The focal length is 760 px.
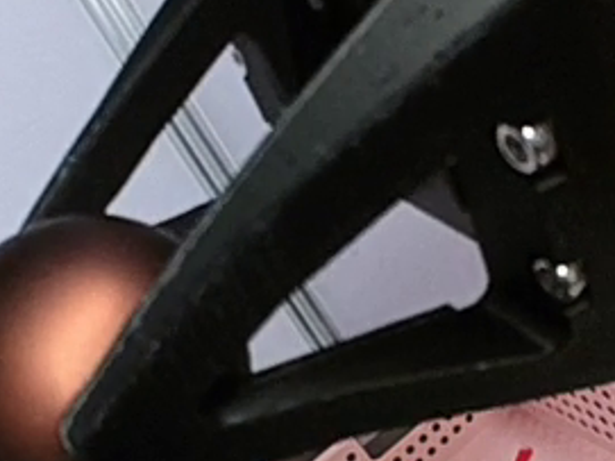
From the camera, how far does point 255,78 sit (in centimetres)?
14.4

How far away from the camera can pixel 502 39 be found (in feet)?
0.242

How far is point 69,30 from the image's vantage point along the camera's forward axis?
0.783 metres

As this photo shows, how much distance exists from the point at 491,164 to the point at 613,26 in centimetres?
2.3

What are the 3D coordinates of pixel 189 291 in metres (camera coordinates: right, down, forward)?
(-0.013, 0.006, 0.081)

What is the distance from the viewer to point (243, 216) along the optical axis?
0.081 metres

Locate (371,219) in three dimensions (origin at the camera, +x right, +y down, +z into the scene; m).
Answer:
(0.007, -0.001, 0.081)

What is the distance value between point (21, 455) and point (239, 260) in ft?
0.127

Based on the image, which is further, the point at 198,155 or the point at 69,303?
the point at 198,155

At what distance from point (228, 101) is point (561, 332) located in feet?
2.499

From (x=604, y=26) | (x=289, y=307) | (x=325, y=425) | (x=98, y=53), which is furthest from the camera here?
(x=289, y=307)

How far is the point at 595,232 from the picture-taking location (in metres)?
0.088

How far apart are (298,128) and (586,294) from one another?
1.69 inches

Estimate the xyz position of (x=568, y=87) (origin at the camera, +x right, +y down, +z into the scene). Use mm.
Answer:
(27, -16, 77)

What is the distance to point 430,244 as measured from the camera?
810 millimetres

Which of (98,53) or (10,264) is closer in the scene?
(10,264)

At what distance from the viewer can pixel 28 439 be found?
0.289ft

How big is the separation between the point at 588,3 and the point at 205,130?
31.72 inches

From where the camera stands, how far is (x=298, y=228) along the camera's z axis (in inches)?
3.15

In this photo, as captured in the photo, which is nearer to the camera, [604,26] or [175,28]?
[604,26]

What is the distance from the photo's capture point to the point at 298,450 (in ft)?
0.310

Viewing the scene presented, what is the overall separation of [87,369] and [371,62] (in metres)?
0.049

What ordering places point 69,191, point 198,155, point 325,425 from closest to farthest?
point 325,425 < point 69,191 < point 198,155
